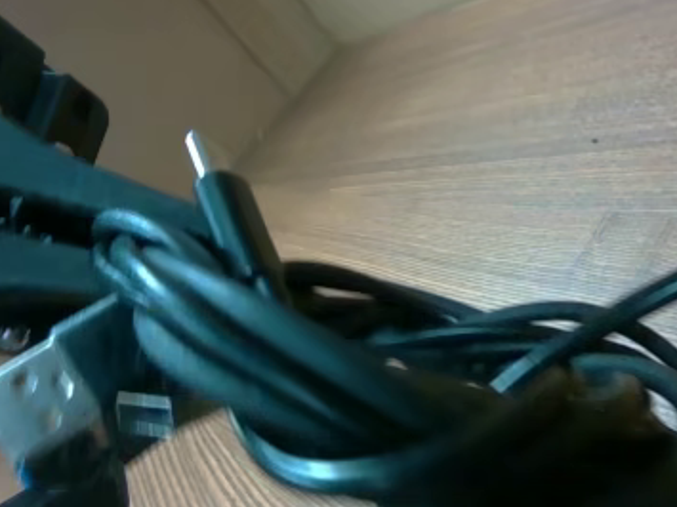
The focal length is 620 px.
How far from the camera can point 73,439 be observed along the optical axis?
9.1 centimetres

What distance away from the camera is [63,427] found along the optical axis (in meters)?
0.091

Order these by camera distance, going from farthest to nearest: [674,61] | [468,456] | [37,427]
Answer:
1. [674,61]
2. [37,427]
3. [468,456]

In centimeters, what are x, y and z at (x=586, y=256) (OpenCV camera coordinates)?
(12.6, 0.1, 30.4)

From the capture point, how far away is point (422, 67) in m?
0.624

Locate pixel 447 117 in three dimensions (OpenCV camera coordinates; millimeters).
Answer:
(92, -114, 512)

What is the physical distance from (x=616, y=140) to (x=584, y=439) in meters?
0.317

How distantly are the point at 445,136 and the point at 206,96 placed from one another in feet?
1.404

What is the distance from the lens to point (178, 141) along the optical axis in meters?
0.809

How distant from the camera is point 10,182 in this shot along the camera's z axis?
0.107 m

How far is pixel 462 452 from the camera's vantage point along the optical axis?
2.69 inches

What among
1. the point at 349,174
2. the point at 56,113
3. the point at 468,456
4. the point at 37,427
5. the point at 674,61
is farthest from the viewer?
the point at 349,174

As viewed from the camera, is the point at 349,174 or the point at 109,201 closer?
the point at 109,201

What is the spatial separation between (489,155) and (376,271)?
114mm

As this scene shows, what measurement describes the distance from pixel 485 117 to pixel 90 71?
51.0cm

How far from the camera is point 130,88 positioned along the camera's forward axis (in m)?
0.778

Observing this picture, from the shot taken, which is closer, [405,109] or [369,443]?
[369,443]

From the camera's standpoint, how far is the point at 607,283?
0.283m

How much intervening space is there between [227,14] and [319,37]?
0.130 meters

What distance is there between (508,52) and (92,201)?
47.9 centimetres

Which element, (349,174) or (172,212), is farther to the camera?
(349,174)

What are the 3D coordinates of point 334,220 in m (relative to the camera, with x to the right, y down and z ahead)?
(-0.002, -0.028, 0.529)

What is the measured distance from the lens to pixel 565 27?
0.477 meters
